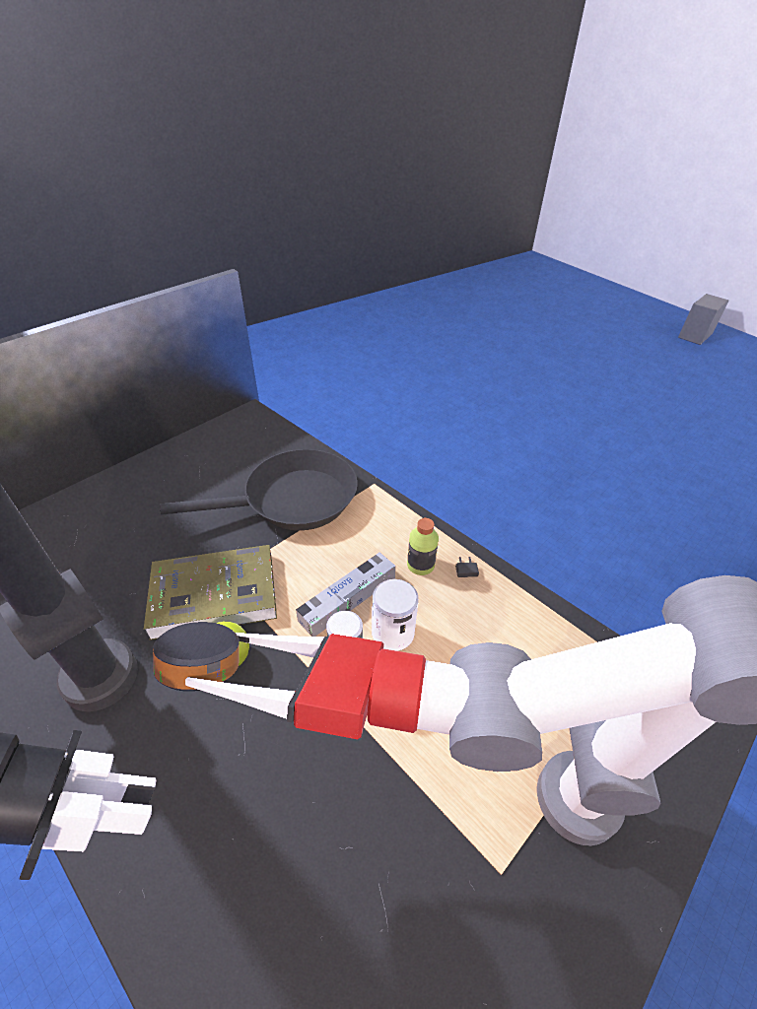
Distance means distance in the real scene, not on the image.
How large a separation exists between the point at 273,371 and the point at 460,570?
216.3 cm

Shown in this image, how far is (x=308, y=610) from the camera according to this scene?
88.2cm

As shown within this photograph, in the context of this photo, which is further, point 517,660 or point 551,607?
point 551,607

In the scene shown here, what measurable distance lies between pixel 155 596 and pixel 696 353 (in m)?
3.34

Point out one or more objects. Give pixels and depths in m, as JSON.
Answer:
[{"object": "book", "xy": [211, 589], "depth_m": 0.914}, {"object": "can", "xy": [195, 654], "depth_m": 0.509}]

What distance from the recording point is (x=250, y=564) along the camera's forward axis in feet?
3.14

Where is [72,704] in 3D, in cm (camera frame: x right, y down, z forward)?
(-46.1, 30.0, 77.4)

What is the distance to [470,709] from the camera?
0.47 meters

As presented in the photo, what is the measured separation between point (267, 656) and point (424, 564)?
325 mm

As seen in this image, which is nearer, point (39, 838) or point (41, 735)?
point (39, 838)

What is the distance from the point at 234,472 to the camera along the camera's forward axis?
3.937 feet

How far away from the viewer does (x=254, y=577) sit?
3.067 ft

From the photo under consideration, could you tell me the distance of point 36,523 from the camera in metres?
1.07

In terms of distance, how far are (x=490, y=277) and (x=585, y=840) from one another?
3.92 metres

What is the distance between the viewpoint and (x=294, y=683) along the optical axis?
0.83 metres

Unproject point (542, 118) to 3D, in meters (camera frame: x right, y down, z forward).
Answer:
(1.155, -2.716, 3.618)

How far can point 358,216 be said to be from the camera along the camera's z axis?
10.594ft

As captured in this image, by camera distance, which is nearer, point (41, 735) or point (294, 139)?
point (41, 735)
